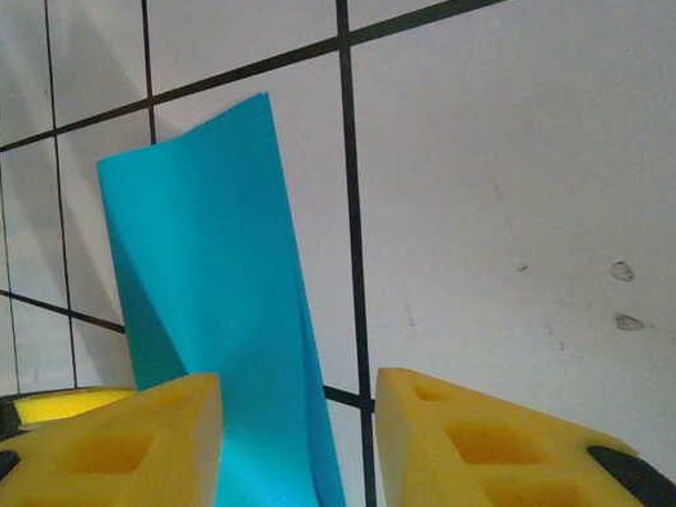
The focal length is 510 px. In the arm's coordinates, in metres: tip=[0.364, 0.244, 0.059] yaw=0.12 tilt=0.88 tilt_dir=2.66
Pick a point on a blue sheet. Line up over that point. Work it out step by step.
Blue sheet: pixel (200, 226)
Spot straight below the gripper: (430, 342)
Error right in the image ~ -0.091 m
Error up in the image ~ 0.027 m
Image right, in the arm's axes = (cos(yaw), sin(yaw)) = (cos(0.12), sin(0.12)) = (0.993, 0.120)
Image up, in the arm's axes = (-sin(yaw), cos(yaw)) = (-0.120, 0.993)
Move = error right * image right + error up * image up = -0.091 * (0.993, 0.120) + 0.027 * (-0.120, 0.993) = (-0.094, 0.016) m
Target = tip + move = (0.364, 0.244) + (-0.094, 0.016) = (0.270, 0.260) m
Length of the move = sqrt((-0.094)**2 + 0.016**2) = 0.095 m
Already lined up (within 0.02 m)? 0.095 >= 0.02, so no
